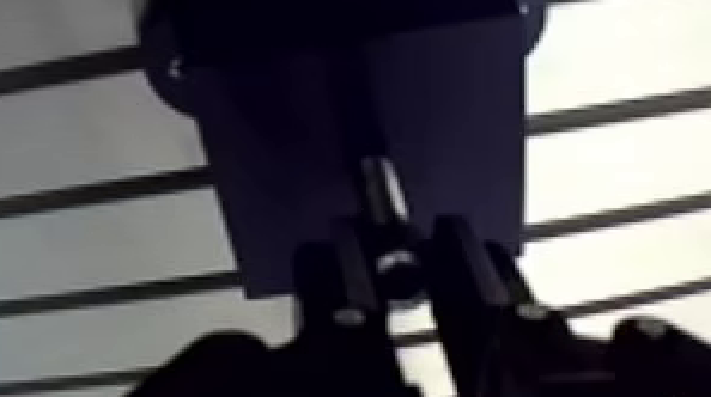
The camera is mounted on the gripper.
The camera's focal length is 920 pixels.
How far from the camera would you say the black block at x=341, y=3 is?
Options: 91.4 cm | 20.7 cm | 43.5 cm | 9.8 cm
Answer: 20.7 cm
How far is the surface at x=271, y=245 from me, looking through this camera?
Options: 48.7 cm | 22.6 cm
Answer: 22.6 cm
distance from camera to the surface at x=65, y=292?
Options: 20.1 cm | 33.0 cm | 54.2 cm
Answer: 33.0 cm
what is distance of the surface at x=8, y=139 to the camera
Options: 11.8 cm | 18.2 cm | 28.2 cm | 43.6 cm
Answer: 28.2 cm
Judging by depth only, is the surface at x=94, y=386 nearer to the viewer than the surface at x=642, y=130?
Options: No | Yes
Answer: No
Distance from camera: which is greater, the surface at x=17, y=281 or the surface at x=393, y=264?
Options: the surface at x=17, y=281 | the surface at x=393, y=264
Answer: the surface at x=17, y=281
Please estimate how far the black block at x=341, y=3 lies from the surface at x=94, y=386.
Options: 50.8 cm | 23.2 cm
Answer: 23.2 cm
